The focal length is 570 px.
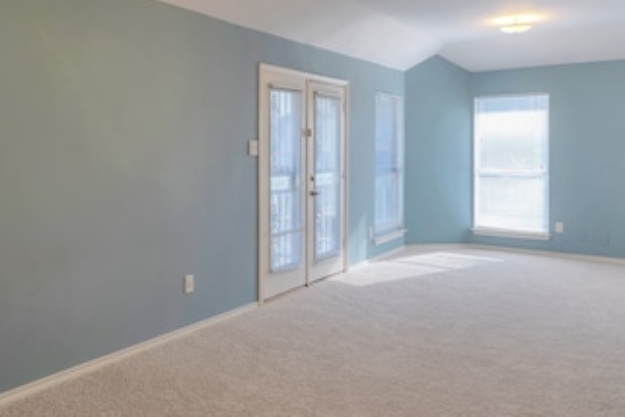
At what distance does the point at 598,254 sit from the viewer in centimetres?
756

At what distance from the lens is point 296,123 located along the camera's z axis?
17.7ft

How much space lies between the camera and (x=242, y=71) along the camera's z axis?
182 inches

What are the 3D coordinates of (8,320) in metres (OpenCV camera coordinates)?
(-1.65, 0.61, 2.93)

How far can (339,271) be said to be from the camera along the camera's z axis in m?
6.24

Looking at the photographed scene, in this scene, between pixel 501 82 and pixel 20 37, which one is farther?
pixel 501 82

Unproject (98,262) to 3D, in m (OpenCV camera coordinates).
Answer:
(-1.35, 0.33, 3.45)

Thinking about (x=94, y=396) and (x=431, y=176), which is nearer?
(x=94, y=396)

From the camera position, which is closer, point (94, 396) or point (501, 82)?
point (94, 396)

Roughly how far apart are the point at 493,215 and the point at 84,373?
633 cm

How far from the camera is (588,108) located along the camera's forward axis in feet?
24.6

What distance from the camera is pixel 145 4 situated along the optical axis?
3.64 m

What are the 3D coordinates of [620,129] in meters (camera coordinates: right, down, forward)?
(3.62, -0.98, 7.33)

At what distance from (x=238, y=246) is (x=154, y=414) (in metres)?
1.93

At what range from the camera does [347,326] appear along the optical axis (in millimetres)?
4525

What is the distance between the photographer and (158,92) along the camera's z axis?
3.80m

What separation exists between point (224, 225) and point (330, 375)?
1.52m

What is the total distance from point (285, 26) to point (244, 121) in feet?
3.25

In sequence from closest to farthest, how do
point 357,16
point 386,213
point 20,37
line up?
point 20,37 → point 357,16 → point 386,213

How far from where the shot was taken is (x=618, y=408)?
3302 mm

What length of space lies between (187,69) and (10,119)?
1492mm

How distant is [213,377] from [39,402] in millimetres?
980

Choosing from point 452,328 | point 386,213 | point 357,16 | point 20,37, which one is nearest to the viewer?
point 20,37
